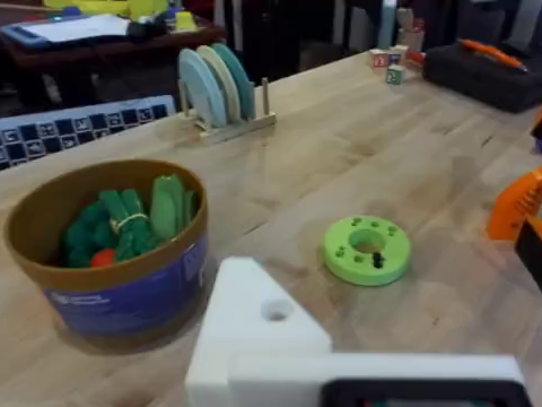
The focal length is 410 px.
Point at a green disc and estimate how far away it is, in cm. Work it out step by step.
Position in the image: (367, 243)
Opposite edges: (323, 250), (410, 250)
Span in the image = 410 − 323 = 87 px
Physical span ≈ 8.5 cm
Depth = focal length × physical span / span in the image = 410 × 8.5 / 87 = 40.1 cm
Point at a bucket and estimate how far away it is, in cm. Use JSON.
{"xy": [123, 303], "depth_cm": 27.9}
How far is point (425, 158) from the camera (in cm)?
59.6
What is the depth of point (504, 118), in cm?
73.3
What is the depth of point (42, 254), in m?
0.319
